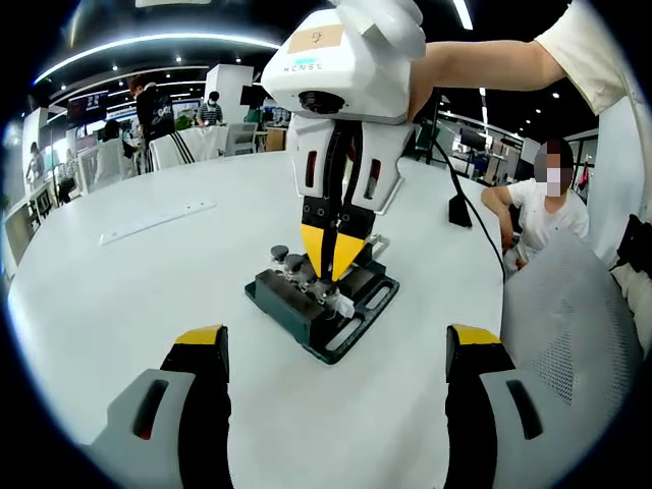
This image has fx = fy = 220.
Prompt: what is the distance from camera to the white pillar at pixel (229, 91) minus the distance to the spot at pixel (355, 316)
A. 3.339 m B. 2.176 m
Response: A

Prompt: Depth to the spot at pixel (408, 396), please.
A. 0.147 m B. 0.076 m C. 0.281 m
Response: A

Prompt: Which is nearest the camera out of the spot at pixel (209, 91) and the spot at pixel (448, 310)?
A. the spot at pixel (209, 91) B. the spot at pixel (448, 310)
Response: B

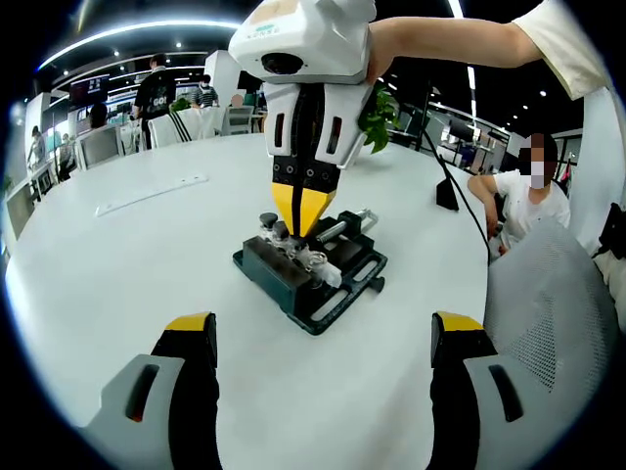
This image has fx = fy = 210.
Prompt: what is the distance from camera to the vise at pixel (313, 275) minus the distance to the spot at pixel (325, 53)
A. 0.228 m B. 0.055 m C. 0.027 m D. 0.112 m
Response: D

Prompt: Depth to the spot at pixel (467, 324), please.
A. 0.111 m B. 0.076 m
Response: B

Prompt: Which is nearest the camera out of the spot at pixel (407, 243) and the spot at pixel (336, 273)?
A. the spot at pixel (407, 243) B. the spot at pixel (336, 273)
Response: B

